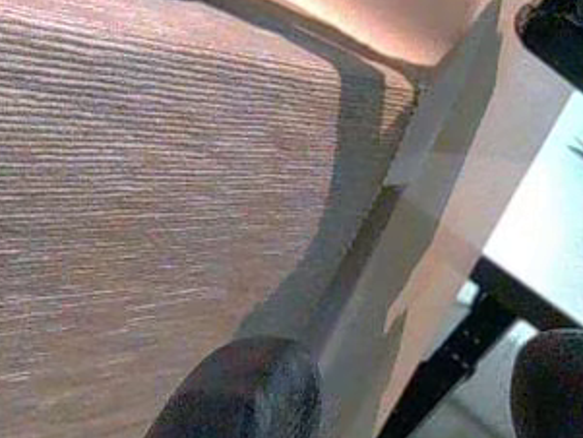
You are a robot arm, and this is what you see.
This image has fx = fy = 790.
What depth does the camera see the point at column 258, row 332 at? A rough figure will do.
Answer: 23 cm
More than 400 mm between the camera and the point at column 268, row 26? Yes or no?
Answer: no
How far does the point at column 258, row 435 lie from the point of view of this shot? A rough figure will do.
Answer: 7 cm
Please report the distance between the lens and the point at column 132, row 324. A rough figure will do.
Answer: 18 cm
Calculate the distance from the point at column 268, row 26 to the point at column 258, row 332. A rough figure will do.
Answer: 9 cm
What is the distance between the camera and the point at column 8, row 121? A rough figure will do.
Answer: 13 cm
